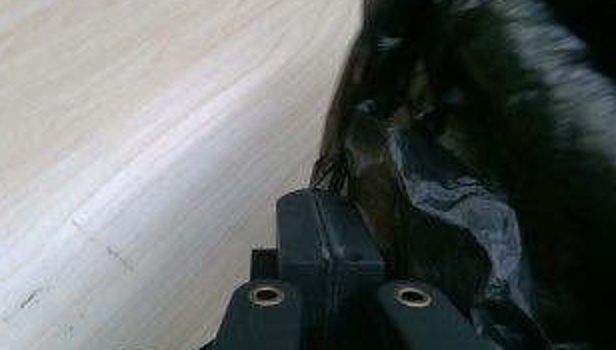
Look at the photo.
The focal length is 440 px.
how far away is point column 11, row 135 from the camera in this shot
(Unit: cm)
25.1
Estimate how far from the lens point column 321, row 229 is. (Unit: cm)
9.4
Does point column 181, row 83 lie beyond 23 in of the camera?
Nope.
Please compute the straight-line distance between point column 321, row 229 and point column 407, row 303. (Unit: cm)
2.8
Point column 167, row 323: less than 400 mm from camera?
Yep.
